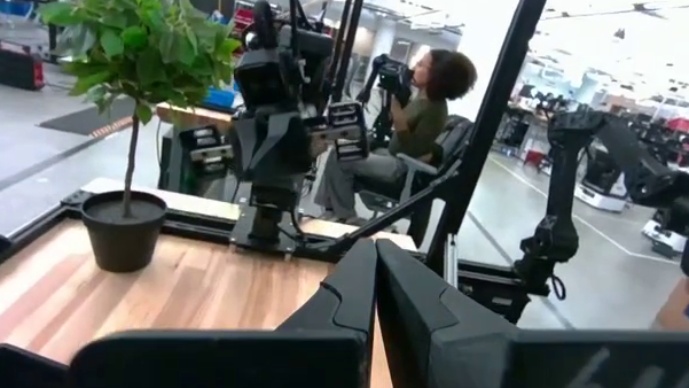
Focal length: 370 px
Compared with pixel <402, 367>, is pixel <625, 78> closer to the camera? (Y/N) N
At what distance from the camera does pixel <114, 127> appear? 374.1 centimetres
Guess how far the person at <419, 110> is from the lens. 203.6 centimetres
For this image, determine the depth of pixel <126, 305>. 53.8 centimetres
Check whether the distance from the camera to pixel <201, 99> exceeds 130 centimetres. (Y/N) N
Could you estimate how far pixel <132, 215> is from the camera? 60.0 centimetres
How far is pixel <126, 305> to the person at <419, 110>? 177.7 centimetres
